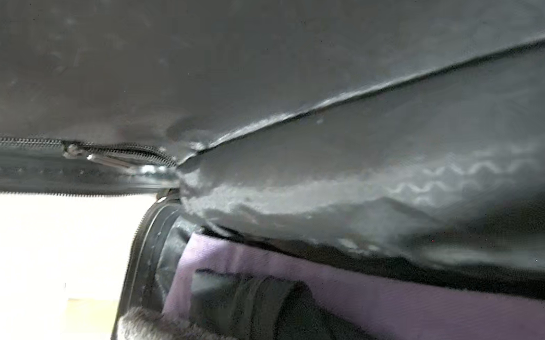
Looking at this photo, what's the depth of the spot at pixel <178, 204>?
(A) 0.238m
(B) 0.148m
A
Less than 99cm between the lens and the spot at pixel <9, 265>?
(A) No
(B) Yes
B
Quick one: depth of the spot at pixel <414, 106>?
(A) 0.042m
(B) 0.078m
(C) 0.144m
B
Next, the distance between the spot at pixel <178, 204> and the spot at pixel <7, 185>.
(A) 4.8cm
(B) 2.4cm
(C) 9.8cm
C
